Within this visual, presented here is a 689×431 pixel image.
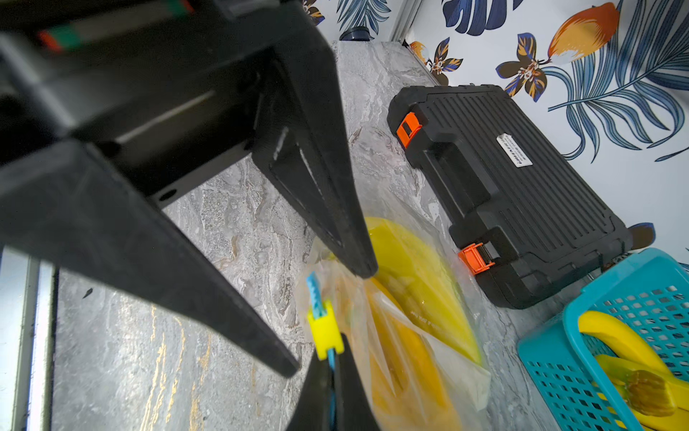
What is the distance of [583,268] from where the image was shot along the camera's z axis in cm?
32.5

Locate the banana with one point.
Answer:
[421,284]

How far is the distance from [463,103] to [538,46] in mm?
184

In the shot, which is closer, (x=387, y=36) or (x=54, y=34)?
(x=54, y=34)

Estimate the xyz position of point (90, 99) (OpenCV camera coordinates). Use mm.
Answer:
(-46, -19, 45)

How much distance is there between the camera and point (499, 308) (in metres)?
0.35

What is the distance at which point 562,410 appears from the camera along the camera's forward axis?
278 millimetres

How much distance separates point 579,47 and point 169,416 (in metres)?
0.74

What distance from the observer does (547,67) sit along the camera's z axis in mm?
453

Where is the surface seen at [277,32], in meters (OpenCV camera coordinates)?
(-0.015, -0.045, 0.065)

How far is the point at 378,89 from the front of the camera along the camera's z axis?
1.778 ft

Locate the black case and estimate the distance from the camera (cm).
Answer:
[503,187], 36.3 cm

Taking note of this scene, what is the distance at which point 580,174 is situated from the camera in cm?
44.3

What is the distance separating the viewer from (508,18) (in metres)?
0.49

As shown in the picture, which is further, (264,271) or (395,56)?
(395,56)

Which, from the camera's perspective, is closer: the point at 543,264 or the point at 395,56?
the point at 543,264

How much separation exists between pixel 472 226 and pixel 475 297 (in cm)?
10.0

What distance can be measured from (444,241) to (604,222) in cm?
24.9

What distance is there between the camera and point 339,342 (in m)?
0.08
